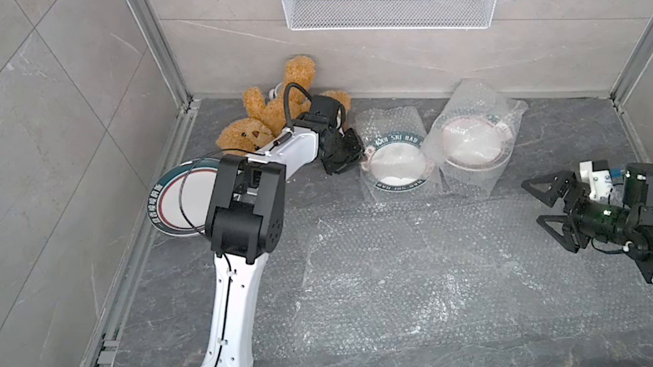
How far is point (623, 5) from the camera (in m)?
1.065
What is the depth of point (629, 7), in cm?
106.5
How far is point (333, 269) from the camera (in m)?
0.909
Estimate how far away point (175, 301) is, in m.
0.885
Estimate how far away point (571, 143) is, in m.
1.140
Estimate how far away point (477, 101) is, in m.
1.154
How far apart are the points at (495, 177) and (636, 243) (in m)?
0.448
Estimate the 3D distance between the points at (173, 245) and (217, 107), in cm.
40.1
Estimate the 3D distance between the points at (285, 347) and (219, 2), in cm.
75.0
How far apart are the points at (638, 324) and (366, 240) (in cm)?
54.0
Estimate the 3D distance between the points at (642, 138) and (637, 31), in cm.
28.1
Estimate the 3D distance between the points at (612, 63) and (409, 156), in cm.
60.2
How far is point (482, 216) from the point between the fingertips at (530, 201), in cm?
18.9
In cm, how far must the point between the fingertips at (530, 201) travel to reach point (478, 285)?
20.8
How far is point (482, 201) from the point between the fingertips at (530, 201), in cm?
21.1
